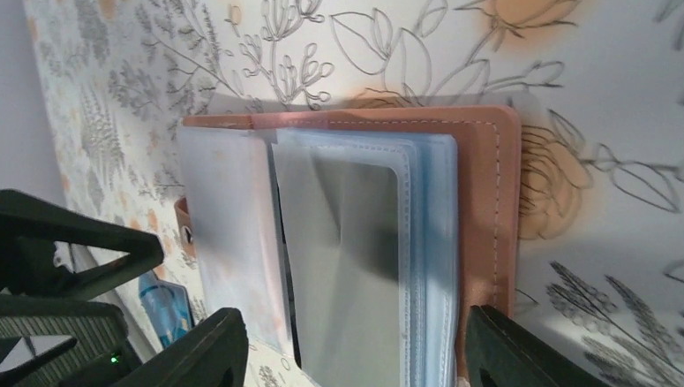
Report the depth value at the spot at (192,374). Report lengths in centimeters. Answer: 6.9
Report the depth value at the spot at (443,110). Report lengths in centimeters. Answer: 8.9
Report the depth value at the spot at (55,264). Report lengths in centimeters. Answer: 19.3
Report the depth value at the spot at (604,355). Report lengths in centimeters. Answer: 7.8
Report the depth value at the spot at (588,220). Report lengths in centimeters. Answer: 7.5
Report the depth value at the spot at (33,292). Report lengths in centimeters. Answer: 18.4
